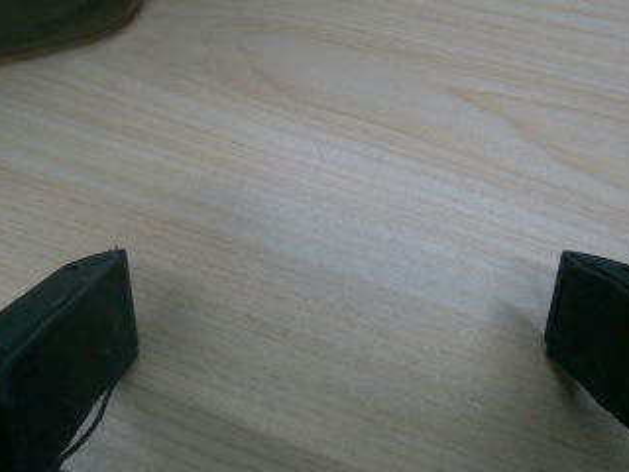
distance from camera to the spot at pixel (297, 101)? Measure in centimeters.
I'd estimate 13.1cm.
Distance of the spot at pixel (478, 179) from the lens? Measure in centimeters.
Somewhere near 12.0cm.
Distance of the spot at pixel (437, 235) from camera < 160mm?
yep
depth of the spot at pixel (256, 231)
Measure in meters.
Looks like 0.110m.
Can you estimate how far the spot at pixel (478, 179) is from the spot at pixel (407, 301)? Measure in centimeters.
My estimate is 4.2cm.
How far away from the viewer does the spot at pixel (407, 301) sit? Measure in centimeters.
10.3cm.
